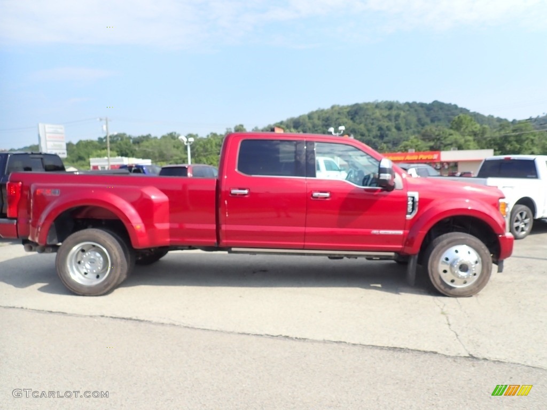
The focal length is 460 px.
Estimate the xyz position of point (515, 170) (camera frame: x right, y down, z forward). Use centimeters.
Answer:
(562, -80, 1059)

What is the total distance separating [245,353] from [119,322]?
63.4 inches

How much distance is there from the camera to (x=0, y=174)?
9227mm

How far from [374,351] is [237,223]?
2362 millimetres

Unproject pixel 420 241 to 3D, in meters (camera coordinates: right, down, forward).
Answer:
(1.81, 0.44, 5.61)

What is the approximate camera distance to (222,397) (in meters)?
3.36

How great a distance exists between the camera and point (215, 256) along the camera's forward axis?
8281 mm

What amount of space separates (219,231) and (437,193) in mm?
2749

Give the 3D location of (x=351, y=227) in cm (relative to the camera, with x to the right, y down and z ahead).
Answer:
(97, 28, 566)

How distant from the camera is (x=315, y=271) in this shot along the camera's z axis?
6.98 m

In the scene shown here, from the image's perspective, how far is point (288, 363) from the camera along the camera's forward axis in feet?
12.8

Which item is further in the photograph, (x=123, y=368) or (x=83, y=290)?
(x=83, y=290)

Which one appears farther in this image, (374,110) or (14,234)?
(374,110)

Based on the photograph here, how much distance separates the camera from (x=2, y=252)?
9008 mm

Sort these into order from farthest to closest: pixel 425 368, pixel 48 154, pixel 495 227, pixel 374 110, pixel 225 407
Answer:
1. pixel 374 110
2. pixel 48 154
3. pixel 495 227
4. pixel 425 368
5. pixel 225 407

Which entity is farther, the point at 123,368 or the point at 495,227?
the point at 495,227

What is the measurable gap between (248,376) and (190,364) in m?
0.55

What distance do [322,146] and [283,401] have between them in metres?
3.33

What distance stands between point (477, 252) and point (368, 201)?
1.47 meters

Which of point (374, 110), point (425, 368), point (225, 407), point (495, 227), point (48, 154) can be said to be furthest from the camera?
point (374, 110)

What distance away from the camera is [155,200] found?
5676 mm

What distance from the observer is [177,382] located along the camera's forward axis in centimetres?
358

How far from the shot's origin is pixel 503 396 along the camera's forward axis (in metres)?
3.40
